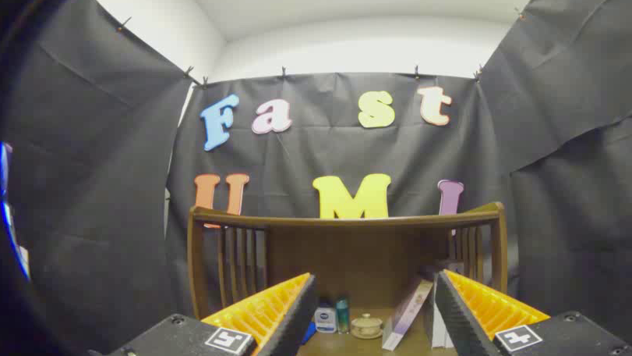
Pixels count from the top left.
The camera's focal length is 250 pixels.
the surface at 383,169 depth from viewpoint: 109 cm
range offset the surface at 428,138 behind the small teal bottle at 341,315: 50 cm
the surface at 474,46 minus the surface at 421,311 depth: 103 cm
camera depth of the leaning flat box at 407,315: 45 cm
nearer of the surface at 526,33 and the surface at 553,288: the surface at 553,288
3D dist the leaning flat box at 407,315 to the small teal bottle at 341,315: 21 cm
the surface at 442,237 camera depth: 60 cm
